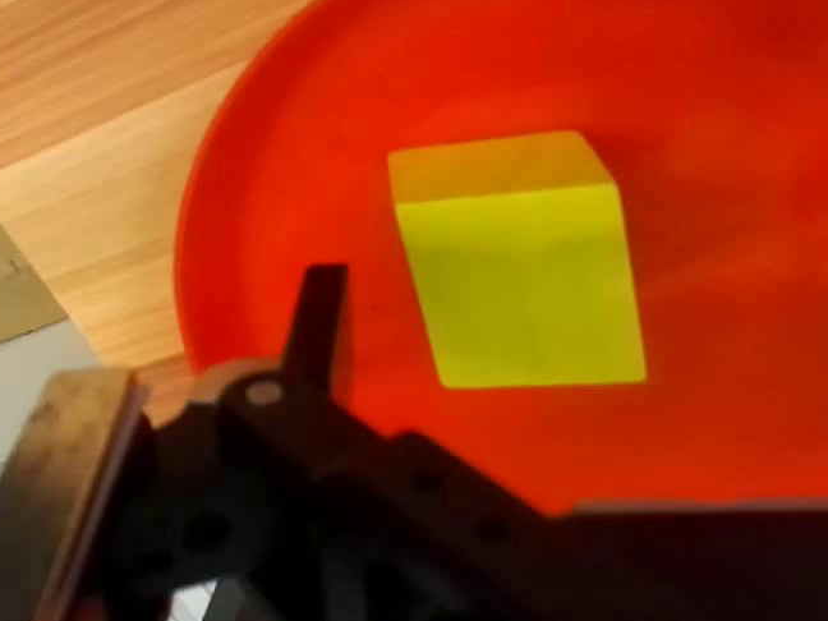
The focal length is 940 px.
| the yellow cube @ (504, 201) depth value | 0.158 m. |
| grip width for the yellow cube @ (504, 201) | 0.038 m. |
